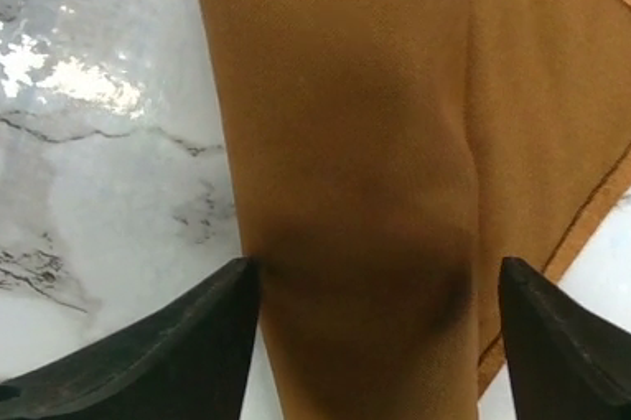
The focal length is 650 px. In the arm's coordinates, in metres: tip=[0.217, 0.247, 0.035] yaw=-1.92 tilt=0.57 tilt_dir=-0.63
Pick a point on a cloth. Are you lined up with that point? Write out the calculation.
Cloth: pixel (455, 63)
Where the gripper would land: (375, 271)
Offset right in the picture ~ 0.020 m
Offset up in the picture ~ 0.047 m
Picture right, in the arm's axes = (cos(yaw), sin(yaw)) = (cos(-1.92), sin(-1.92)) = (-0.342, -0.940)
Picture up, in the arm's axes = (-sin(yaw), cos(yaw)) = (0.940, -0.342)
Move = offset right * picture right + offset up * picture up = 0.020 * (-0.342, -0.940) + 0.047 * (0.940, -0.342) = (0.037, -0.035) m
Target = tip + move = (0.217, 0.247) + (0.037, -0.035) = (0.254, 0.212) m
Distance to move = sqrt(0.037**2 + (-0.035)**2) = 0.051 m
Lined up (within 0.02 m)? 0.051 >= 0.02, so no
